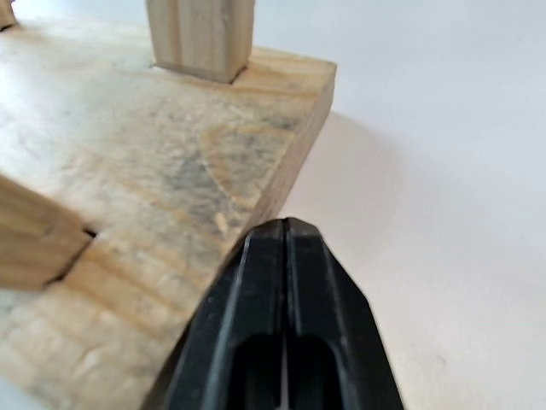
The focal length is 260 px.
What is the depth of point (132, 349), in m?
0.06
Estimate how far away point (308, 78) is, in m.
0.12
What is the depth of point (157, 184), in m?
0.09
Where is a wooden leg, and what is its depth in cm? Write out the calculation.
Location: (201, 38)
Edge pixels: (153, 41), (252, 41)
Size in the image = 252 - 153 = 99 px
Actual size: about 4.4 cm
Depth = focal length * actual size / size in the image = 260 * 4.4 / 99 = 11.6 cm
